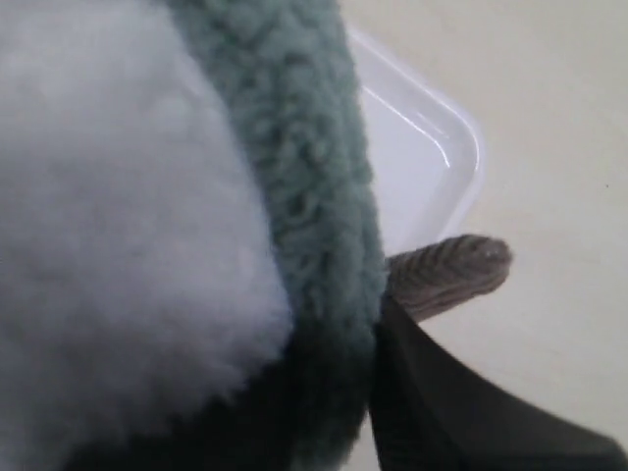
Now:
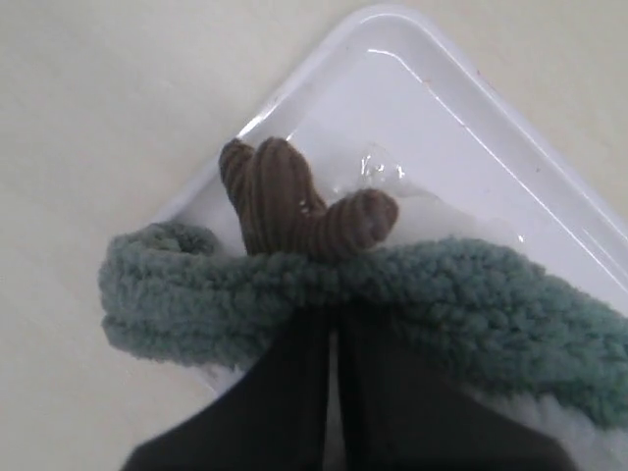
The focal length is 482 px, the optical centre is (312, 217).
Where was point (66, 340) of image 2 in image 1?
out of view
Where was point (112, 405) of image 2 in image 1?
out of view
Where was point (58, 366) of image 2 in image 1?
out of view
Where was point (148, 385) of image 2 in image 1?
out of view
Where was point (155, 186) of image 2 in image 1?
out of view
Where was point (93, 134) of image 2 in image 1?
out of view
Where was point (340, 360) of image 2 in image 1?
on the gripper
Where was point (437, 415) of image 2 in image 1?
on the gripper
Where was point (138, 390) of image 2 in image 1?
out of view
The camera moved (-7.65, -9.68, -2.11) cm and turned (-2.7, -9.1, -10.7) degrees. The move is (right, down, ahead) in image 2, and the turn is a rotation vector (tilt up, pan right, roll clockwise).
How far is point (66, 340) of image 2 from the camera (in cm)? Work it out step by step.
Same point in image 1: out of view, so can't triangulate
Estimated depth ≈ 23.5 cm
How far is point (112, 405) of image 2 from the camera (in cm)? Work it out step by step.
Same point in image 1: out of view, so can't triangulate
Estimated depth ≈ 24.0 cm
